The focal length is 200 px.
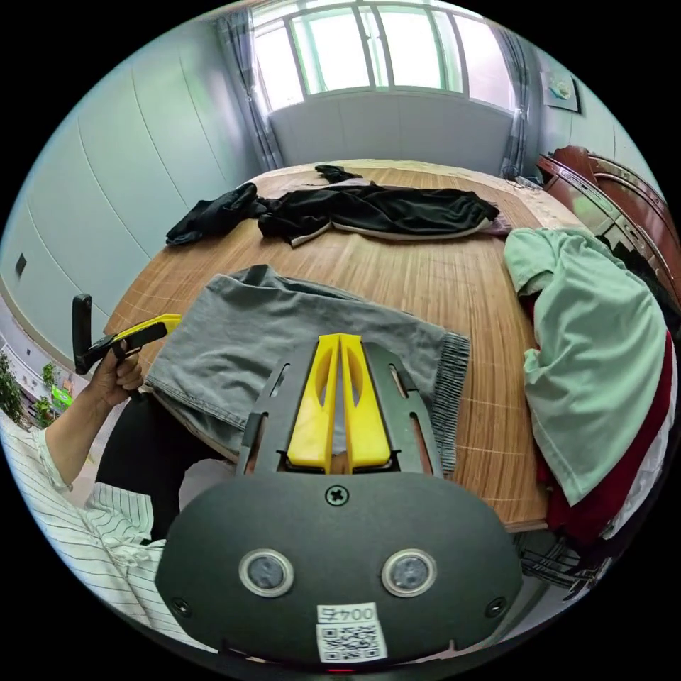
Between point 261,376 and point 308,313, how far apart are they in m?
0.130

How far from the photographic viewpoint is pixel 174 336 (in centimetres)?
36.7

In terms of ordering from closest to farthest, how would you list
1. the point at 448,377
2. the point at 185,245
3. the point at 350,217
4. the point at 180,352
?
the point at 448,377
the point at 180,352
the point at 350,217
the point at 185,245

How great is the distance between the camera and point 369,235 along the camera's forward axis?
487 mm

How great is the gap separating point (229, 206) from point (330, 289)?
631mm

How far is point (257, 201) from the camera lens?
712 millimetres

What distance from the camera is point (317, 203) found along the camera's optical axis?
0.504 metres

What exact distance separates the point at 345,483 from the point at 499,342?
37.7cm

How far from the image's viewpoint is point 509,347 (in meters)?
0.278

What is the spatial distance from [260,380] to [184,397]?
0.169 meters

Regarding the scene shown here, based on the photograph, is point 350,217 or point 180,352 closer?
point 180,352

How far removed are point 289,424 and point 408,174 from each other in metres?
1.228

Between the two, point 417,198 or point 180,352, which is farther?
point 417,198

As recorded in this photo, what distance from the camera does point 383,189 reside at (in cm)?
50.8

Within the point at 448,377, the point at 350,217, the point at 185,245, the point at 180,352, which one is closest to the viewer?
the point at 448,377

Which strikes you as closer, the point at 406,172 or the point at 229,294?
the point at 229,294

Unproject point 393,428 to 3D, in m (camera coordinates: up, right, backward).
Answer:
(-0.030, 0.020, -0.067)

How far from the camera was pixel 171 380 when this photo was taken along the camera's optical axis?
318mm

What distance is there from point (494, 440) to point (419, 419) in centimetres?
26.3

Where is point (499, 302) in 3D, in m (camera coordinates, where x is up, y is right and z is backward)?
(0.089, 0.335, -0.328)

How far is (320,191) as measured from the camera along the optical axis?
20.60 inches

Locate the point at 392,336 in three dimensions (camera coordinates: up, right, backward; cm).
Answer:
(1.2, 7.0, -25.3)

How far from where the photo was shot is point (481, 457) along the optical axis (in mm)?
206
